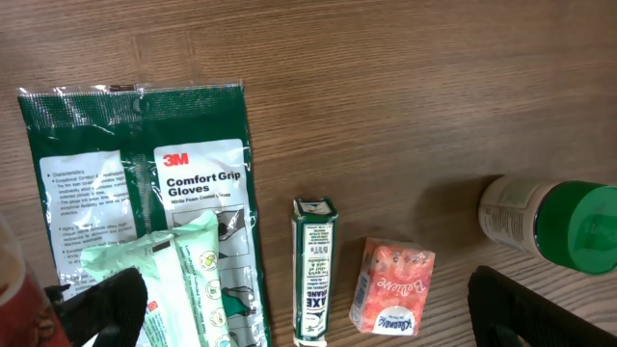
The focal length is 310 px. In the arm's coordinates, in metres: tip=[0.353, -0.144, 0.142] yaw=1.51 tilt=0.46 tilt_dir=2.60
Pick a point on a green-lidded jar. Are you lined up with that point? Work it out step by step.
Green-lidded jar: at (549, 218)
Where the gripper would land: (263, 206)
Error right in the picture ≈ 0.201 m
Error up in the picture ≈ -0.003 m
Picture right, in the arm's axes = (cos(yaw), sin(yaw)) = (cos(1.51), sin(1.51)) = (0.061, 0.998)
Picture up, in the arm's axes = (-sin(yaw), cos(yaw)) = (-0.998, 0.061)
Move = error right × picture right + error up × picture up = 0.201 × (0.061, 0.998) + (-0.003) × (-0.998, 0.061) = (0.015, 0.200) m
Goal = tip + move = (0.353, -0.144) + (0.015, 0.200) = (0.368, 0.056) m
Length of the move = √(0.015² + 0.200²) = 0.201 m
Lined up (within 0.02 m)? 0.201 ≥ 0.02, so no
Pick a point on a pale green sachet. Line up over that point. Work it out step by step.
Pale green sachet: at (148, 254)
Where the gripper would land: (263, 206)
Error right in the picture ≈ -0.073 m
Error up in the picture ≈ -0.021 m
Picture right, in the arm's axes = (cos(yaw), sin(yaw)) = (cos(1.51), sin(1.51)) = (0.061, 0.998)
Picture up, in the arm's axes = (-sin(yaw), cos(yaw)) = (-0.998, 0.061)
Move = error right × picture right + error up × picture up = -0.073 × (0.061, 0.998) + (-0.021) × (-0.998, 0.061) = (0.017, -0.074) m
Goal = tip + move = (0.353, -0.144) + (0.017, -0.074) = (0.370, -0.218) m
Length of the move = √(0.017² + (-0.074)²) = 0.076 m
Lined up to begin with (within 0.02 m)? 0.076 ≥ 0.02, so no
